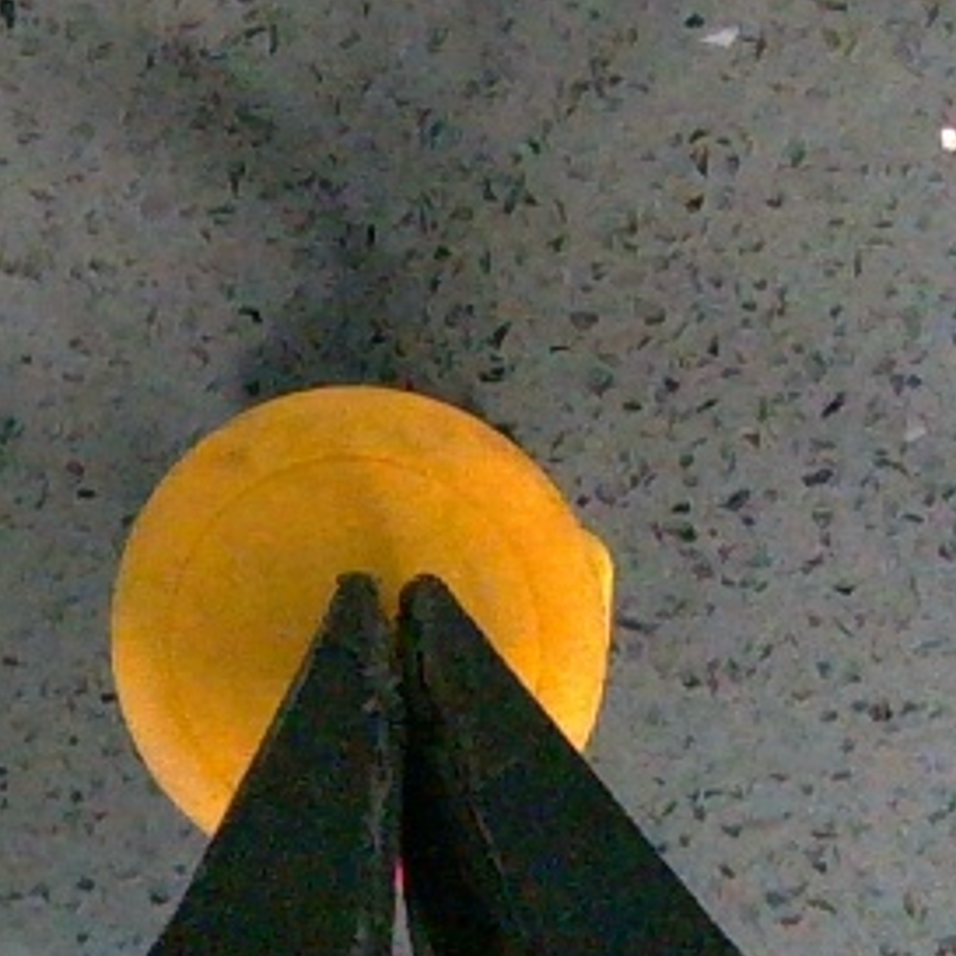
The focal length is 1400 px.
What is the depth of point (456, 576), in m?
0.105
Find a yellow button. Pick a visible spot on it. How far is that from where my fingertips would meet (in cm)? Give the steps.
Where the fingertips would meet: pixel (387, 624), depth ≈ 10.0 cm
Yellow button: pixel (327, 485), depth ≈ 10.9 cm
Forward = object depth − fingertip depth = 10.9 − 10.0 = 0.9 cm
Right of the fingertips ≈ -0.4 cm
Down from the fingertips ≈ -0.9 cm
Straight-line distance = √(forward² + right² + down²) = √(0.9² + (-0.4)² + (-0.9)²) = 1.3 cm
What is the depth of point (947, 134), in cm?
16.6
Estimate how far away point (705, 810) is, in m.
0.162
